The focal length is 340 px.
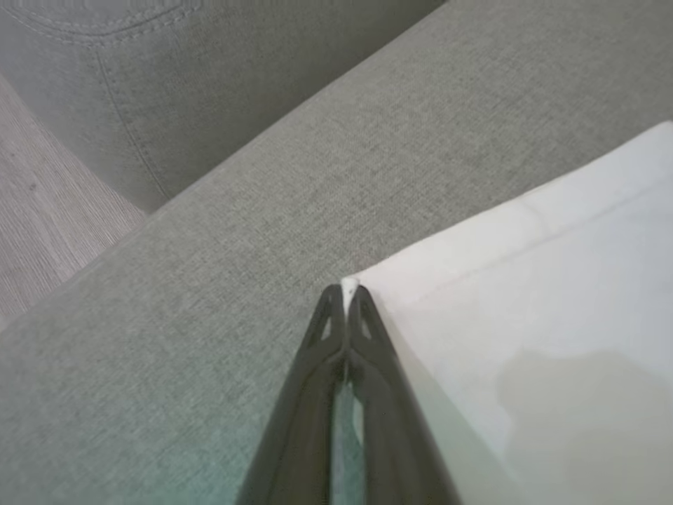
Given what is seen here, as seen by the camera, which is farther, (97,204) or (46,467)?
(97,204)

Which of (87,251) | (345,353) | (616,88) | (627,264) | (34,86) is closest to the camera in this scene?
(345,353)

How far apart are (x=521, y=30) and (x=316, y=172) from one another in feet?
0.361

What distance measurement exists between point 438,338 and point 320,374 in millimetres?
44

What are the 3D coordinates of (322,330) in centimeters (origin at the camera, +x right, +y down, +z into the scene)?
(-0.3, 2.0, 8.7)

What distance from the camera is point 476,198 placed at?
11.4cm

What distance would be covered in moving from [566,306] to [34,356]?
6.90 inches

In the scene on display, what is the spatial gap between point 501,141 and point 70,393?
0.551 ft

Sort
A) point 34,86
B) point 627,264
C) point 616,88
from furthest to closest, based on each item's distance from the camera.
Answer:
1. point 34,86
2. point 616,88
3. point 627,264

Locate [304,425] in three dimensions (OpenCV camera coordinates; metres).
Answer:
(-0.006, 0.032, 0.061)

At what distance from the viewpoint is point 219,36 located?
0.206 m

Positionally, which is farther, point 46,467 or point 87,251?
point 87,251

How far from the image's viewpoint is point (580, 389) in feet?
0.294

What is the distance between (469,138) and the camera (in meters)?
0.124

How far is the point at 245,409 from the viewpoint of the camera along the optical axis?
0.097 meters

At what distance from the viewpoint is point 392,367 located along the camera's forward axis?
0.072 meters

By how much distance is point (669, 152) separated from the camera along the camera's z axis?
0.113m

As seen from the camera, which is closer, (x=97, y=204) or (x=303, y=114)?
(x=303, y=114)

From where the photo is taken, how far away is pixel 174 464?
9.3 cm

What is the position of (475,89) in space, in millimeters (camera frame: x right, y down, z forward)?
(54, -64, 133)

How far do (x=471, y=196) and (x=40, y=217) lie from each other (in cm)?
62.8

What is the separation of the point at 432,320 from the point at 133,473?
97mm

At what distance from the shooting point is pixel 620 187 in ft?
0.361
